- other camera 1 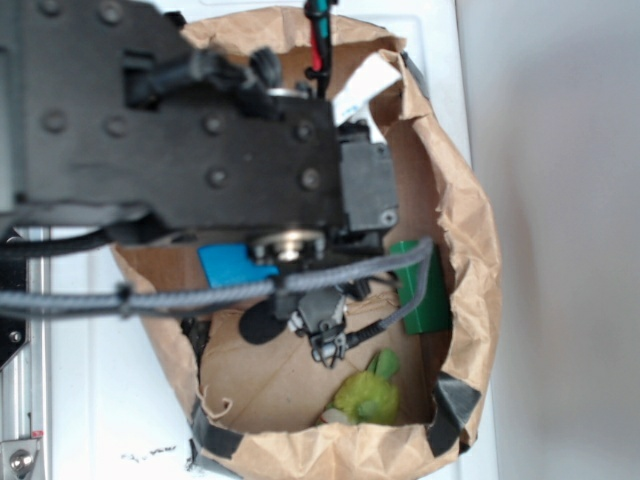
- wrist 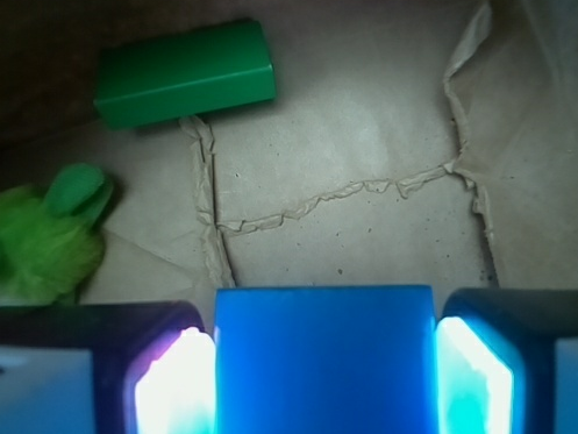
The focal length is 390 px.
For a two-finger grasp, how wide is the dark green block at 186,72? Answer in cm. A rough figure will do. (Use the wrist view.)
Approximately 3 centimetres.
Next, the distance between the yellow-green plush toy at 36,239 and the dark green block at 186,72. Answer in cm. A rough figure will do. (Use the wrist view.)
About 8 centimetres.
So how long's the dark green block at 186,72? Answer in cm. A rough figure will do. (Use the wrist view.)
Somewhere around 6 centimetres.
